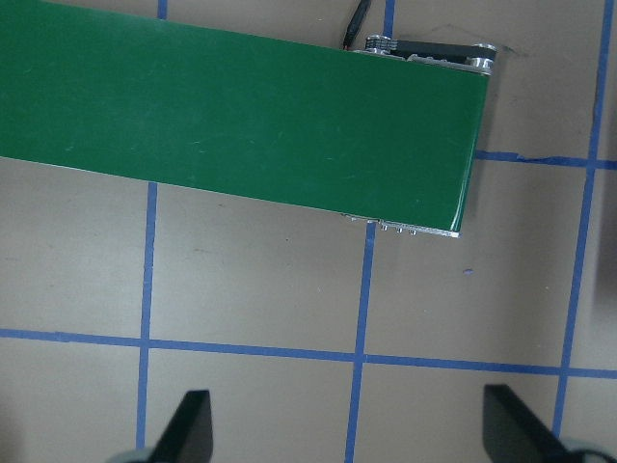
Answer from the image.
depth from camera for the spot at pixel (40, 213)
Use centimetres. Approx. 49.2 centimetres
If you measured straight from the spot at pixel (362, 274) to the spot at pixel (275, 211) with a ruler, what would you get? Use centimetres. Approx. 12.1 centimetres
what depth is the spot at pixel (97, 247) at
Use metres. Approx. 0.496 metres
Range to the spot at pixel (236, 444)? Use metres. Approx. 0.518 metres
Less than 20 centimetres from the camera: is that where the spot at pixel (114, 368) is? No
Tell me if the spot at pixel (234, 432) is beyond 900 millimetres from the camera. No
